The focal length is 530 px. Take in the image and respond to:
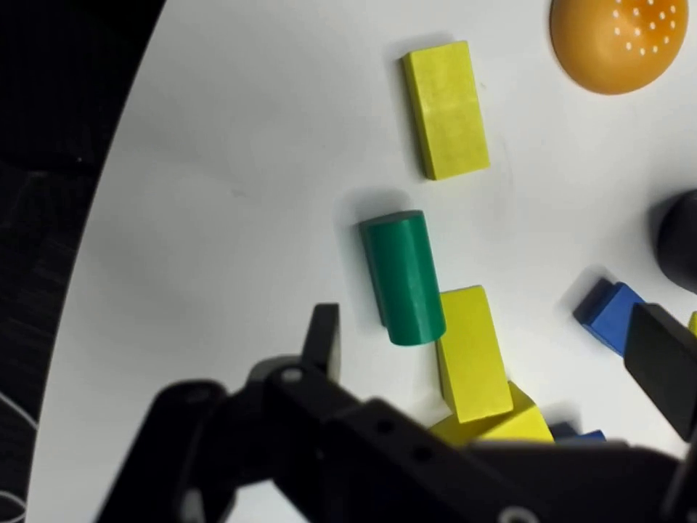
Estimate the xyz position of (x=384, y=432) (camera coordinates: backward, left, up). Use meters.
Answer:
(-0.089, -0.006, -0.029)

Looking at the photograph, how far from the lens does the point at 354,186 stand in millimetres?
270

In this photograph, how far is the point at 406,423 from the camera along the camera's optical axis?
9.2 cm

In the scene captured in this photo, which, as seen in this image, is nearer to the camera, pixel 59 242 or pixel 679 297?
pixel 679 297

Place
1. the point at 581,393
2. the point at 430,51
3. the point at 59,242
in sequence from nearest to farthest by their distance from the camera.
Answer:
the point at 430,51 → the point at 581,393 → the point at 59,242

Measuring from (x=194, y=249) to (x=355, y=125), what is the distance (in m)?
0.10

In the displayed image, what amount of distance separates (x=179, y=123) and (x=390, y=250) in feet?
0.37

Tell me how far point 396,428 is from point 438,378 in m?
0.21

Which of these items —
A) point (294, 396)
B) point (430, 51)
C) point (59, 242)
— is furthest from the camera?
point (59, 242)

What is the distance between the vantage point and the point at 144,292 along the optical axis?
0.882 feet

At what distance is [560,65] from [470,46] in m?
0.05

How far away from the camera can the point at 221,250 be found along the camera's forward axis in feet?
0.89

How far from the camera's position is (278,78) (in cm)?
25.6

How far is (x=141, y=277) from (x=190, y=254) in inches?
1.02

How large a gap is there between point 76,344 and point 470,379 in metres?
0.20

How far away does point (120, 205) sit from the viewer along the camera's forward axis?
255 millimetres

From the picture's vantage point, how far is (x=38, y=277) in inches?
35.38

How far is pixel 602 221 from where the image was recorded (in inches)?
11.41

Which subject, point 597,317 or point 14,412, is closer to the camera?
point 597,317

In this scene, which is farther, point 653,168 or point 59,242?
point 59,242

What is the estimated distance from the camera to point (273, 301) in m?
0.28

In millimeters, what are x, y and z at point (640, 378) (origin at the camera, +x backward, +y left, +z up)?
(-147, -83, -33)

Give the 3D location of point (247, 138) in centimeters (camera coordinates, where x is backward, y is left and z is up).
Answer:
(-25.9, 4.8, 5.9)
